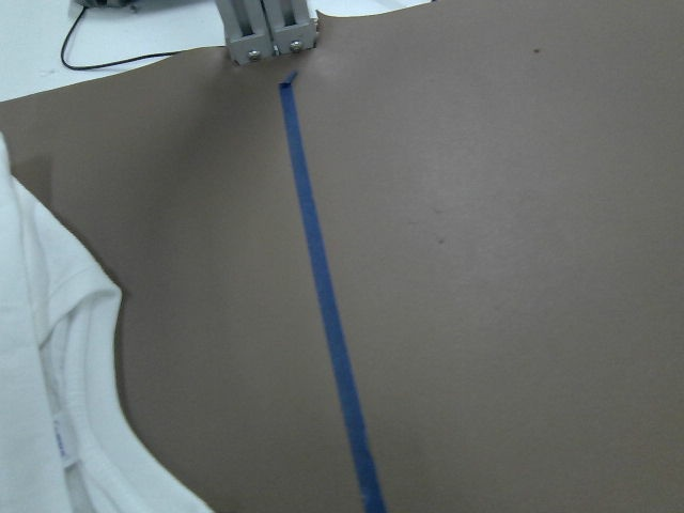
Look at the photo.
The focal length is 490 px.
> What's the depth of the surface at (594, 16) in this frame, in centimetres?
Its depth is about 37.0 centimetres.
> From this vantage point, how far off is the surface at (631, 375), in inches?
9.7 inches, roughly.
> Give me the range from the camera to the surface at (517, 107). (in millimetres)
The camera is 337 millimetres from the surface at (517, 107).
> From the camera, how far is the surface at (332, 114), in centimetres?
I'd estimate 35.3 centimetres.
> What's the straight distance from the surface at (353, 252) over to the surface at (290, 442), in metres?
I'd say 0.112 metres.
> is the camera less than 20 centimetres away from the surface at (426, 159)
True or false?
false
